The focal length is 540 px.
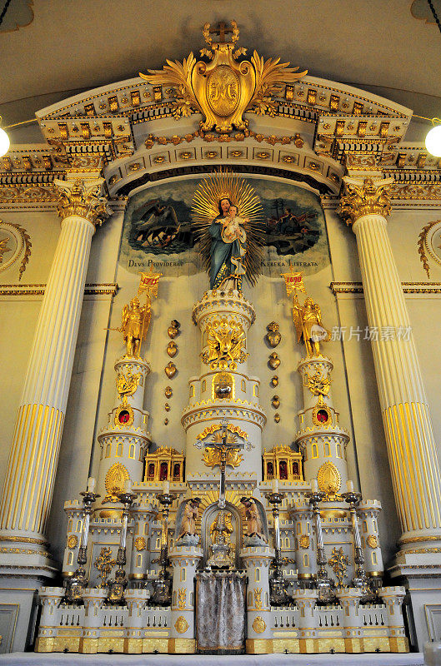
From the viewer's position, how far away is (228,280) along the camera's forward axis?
27.6 feet

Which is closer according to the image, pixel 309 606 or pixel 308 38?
pixel 309 606

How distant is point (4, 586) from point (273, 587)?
9.51 ft

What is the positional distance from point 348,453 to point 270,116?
604 cm

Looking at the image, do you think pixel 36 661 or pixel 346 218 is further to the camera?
pixel 346 218

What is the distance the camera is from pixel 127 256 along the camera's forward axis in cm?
961

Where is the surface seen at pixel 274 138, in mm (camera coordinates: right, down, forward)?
(992, -3565, 9953)

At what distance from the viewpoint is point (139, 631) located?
16.7ft

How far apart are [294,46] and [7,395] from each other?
766cm

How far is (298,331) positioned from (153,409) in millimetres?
2576

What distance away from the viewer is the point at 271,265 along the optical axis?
951 centimetres

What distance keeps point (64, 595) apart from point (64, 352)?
325cm

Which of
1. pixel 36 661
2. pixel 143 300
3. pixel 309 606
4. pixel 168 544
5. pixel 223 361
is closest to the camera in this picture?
pixel 36 661

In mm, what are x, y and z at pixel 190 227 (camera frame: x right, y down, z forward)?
(-545, -1915, 9867)

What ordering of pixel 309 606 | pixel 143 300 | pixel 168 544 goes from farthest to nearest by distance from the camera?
pixel 143 300 → pixel 168 544 → pixel 309 606

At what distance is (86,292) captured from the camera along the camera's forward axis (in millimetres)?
9125

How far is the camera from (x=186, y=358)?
866 centimetres

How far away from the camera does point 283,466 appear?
754cm

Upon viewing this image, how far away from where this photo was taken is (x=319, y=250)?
9.62m

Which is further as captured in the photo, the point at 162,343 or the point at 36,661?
the point at 162,343

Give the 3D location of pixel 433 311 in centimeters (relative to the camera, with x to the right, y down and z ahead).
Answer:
(341, -34, 871)

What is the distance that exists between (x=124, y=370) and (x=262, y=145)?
5.17 meters

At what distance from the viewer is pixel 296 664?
13.7ft
